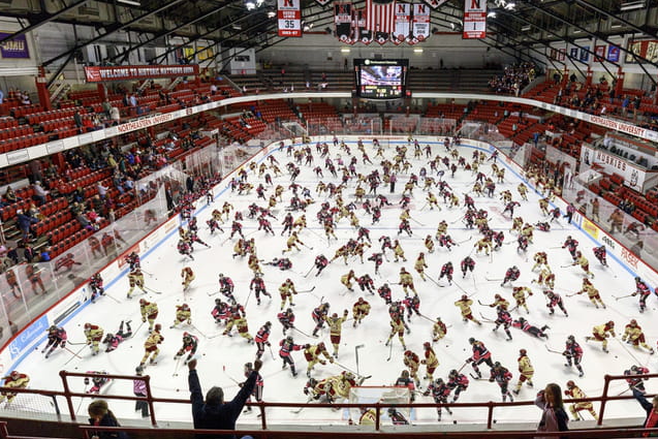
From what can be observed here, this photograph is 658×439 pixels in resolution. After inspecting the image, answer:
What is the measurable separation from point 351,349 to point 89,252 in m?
8.40

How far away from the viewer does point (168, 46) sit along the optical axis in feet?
115

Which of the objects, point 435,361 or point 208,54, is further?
point 208,54

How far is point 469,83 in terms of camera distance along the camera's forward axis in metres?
44.5

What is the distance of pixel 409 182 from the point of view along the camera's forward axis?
23479mm

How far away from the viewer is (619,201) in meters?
19.5

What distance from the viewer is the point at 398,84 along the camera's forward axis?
120 ft

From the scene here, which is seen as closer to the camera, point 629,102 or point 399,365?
point 399,365

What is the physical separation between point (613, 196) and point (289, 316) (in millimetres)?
16366

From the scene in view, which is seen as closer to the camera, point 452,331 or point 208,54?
point 452,331

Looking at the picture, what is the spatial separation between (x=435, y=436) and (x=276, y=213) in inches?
705

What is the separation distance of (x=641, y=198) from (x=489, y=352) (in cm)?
1396

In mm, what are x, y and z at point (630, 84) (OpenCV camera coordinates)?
(20332, -9123, 30327)

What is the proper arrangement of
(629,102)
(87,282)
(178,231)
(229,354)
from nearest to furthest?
1. (229,354)
2. (87,282)
3. (178,231)
4. (629,102)

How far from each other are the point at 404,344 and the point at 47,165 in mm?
18376

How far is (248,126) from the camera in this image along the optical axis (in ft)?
133

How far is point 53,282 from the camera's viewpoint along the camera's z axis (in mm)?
12993

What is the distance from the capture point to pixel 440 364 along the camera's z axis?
10.7m

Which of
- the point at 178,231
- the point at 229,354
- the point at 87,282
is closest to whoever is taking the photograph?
the point at 229,354

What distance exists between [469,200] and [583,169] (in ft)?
25.0

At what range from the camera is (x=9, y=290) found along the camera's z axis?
1143 cm

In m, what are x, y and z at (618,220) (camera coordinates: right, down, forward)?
(10.31, 0.04, 15.99)

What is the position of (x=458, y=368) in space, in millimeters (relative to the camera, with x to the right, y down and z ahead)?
(2936, 3369, 10464)
